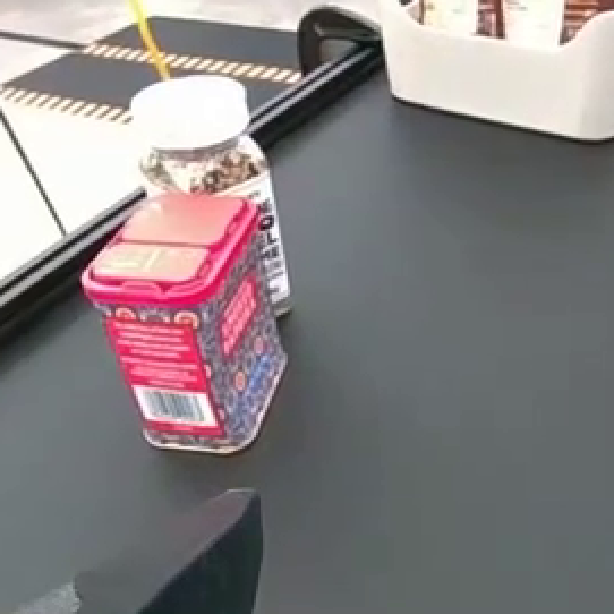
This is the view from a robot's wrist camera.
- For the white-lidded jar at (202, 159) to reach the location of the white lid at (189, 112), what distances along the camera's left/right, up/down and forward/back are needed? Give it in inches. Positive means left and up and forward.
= [0.2, 0.7, 0.0]
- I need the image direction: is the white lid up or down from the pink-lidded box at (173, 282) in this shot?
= up
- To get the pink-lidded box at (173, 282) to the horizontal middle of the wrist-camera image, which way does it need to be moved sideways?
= right
